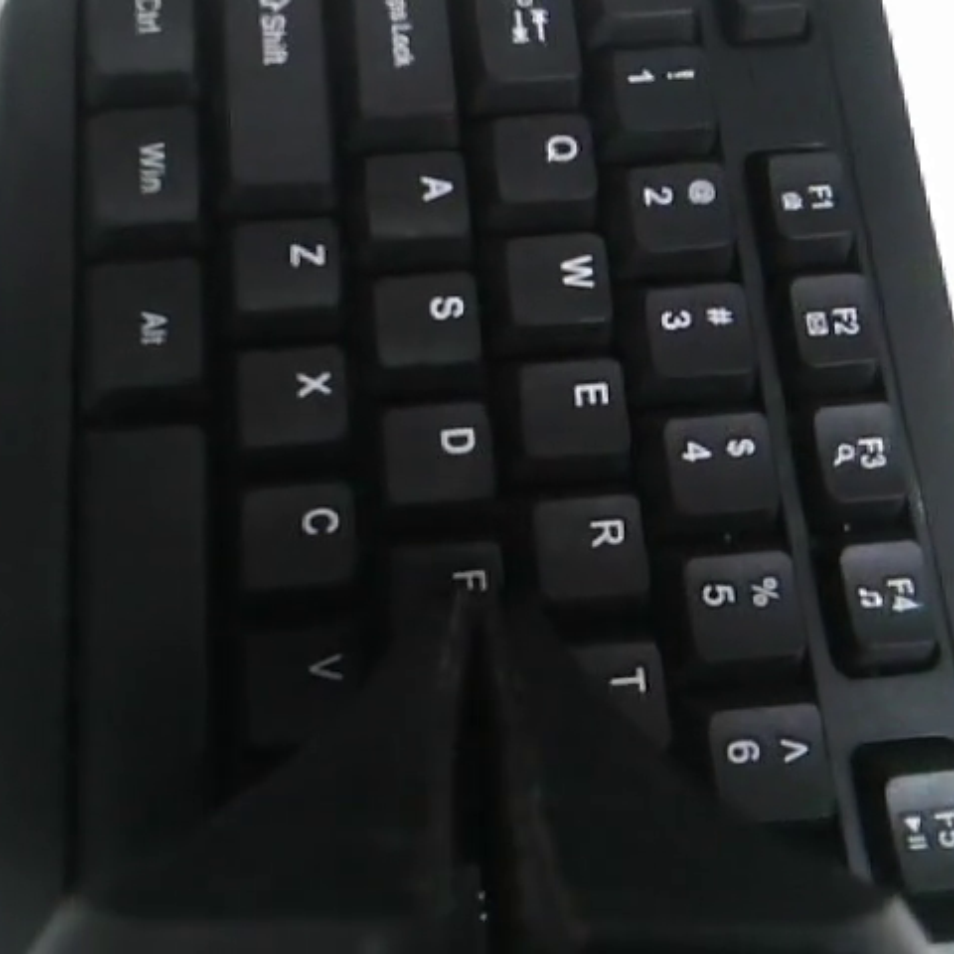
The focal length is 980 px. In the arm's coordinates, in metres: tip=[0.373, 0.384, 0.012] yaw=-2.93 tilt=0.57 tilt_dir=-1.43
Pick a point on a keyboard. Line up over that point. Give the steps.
Keyboard: pixel (446, 320)
Where the gripper would land: (472, 710)
Gap right in the picture ≈ -0.004 m
Gap up in the picture ≈ 0.052 m
Picture right, in the arm's axes = (cos(yaw), sin(yaw)) = (cos(-2.93), sin(-2.93)) = (-0.978, -0.210)
Picture up, in the arm's axes = (-sin(yaw), cos(yaw)) = (0.210, -0.978)
Move = gap right * picture right + gap up * picture up = -0.004 * (-0.978, -0.210) + 0.052 * (0.210, -0.978) = (0.015, -0.050) m
New position = tip + move = (0.373, 0.384) + (0.015, -0.050) = (0.388, 0.334) m
Distance to move = sqrt(0.015^2 + (-0.050)^2) = 0.052 m
Lined up before moving (within 0.02 m)? 0.052 >= 0.02, so no
